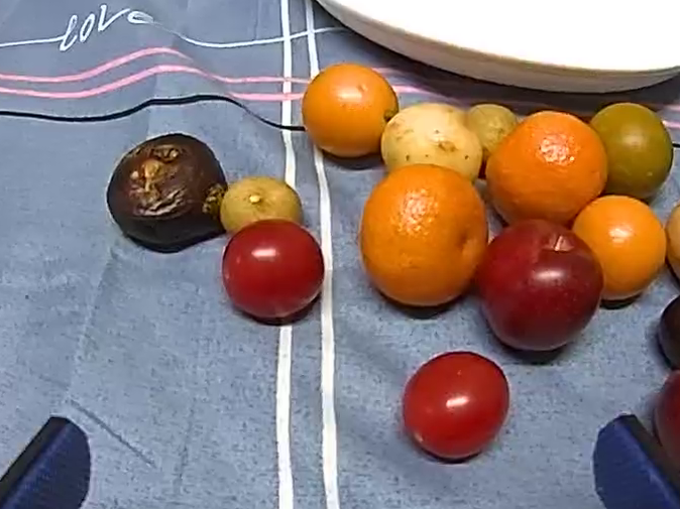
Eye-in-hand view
To bring the orange fruit located at (421, 234) into the middle of the view after focusing on the small red fruit located at (269, 261), should I tell the operator to pan right or left?
Right
A mislabeled point sits on the small red fruit located at (269, 261) although it was supposed to mark the orange fruit located at (421, 234). Is the mistake an offset to the right or left?
Left
